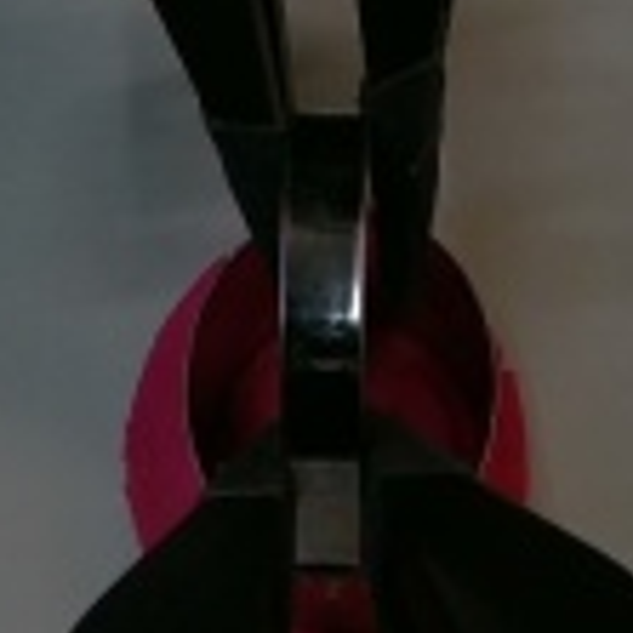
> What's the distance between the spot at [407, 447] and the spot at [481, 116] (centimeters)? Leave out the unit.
11.0
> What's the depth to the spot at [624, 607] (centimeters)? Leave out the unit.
8.4
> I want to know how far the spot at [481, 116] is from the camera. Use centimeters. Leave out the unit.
22.2
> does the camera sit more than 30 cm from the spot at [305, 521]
no
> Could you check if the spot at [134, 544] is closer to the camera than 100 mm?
no
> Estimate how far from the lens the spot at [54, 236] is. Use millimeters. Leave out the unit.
212
